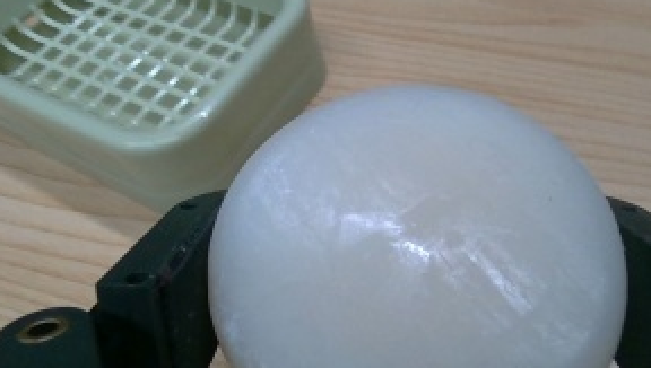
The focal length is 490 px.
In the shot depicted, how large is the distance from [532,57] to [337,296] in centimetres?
15.0

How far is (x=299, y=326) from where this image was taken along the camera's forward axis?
6.3 centimetres

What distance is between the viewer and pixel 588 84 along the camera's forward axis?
0.17 metres

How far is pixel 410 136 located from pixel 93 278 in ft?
0.40

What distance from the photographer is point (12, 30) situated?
197 mm

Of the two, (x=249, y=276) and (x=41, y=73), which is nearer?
(x=249, y=276)

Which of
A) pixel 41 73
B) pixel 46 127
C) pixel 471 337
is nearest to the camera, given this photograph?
pixel 471 337

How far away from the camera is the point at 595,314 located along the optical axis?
0.06 m

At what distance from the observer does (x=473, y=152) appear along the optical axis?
70 mm

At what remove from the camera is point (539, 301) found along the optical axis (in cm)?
6.0

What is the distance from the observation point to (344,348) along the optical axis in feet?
0.20

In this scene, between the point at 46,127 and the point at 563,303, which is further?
the point at 46,127

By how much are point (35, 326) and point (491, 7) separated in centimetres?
18.9

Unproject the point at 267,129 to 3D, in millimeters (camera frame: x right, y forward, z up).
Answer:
(-18, 164, 18)

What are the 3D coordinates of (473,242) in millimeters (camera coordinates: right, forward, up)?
(20, 64, -8)

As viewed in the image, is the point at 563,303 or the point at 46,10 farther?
the point at 46,10

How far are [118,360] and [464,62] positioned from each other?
155mm

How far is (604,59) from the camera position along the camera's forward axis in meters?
0.17

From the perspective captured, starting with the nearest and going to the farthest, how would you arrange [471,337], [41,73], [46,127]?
[471,337], [46,127], [41,73]

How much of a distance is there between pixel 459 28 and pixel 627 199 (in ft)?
0.30

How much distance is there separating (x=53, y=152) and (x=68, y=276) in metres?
0.05

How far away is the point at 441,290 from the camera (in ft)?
0.20

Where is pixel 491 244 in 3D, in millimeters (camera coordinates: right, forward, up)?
(22, 63, -8)
